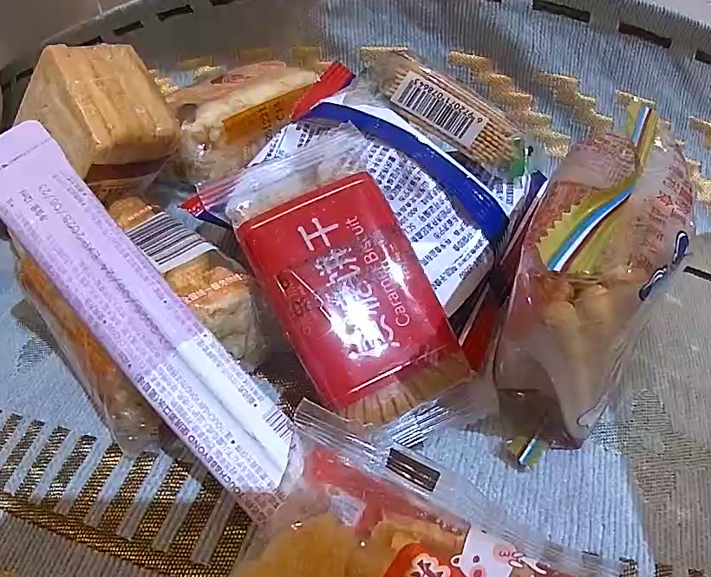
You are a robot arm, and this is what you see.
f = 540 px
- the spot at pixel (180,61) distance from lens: 28.5 centimetres
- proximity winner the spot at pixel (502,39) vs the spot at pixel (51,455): the spot at pixel (51,455)
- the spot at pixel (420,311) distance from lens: 13.3 centimetres
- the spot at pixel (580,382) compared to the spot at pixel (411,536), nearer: the spot at pixel (411,536)
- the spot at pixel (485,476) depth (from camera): 12.8 centimetres
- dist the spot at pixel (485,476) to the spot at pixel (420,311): 4.5 centimetres
